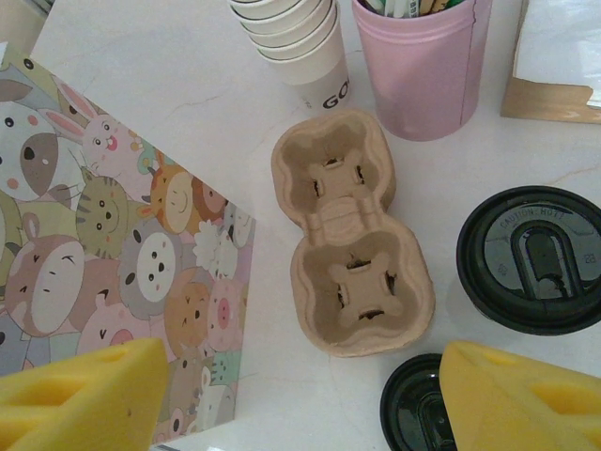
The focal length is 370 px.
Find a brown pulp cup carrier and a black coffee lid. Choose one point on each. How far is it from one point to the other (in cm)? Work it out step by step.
Brown pulp cup carrier: at (362, 284), depth ~ 32.2 cm
Black coffee lid: at (529, 246), depth ~ 20.9 cm
Difference across the image ~ 8.6 cm
Depth difference = 32.2 - 20.9 = 11.3 cm
Straight-line distance = sqrt(difference across the image**2 + depth difference**2) = sqrt(8.6**2 + 11.3**2) = 14.2 cm
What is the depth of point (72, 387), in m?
0.072
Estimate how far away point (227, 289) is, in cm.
35.3
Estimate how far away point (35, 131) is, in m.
0.183
